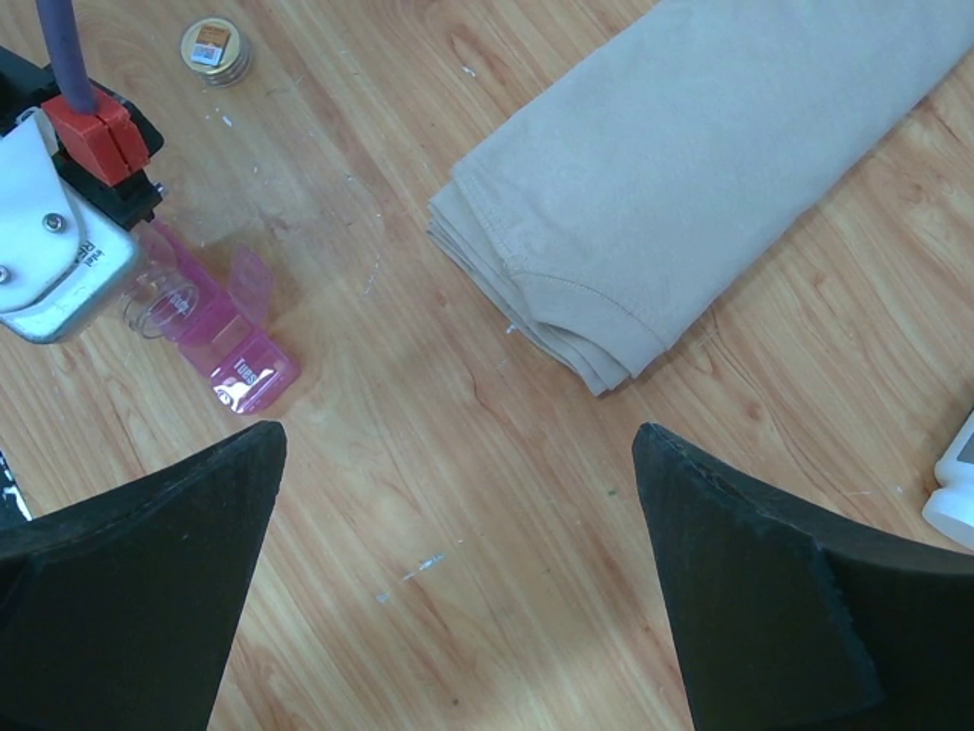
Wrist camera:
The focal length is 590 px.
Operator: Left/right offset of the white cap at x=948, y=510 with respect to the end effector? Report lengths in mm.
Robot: About 230 mm right, I think.
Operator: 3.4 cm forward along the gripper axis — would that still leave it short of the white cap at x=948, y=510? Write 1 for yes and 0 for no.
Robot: 1
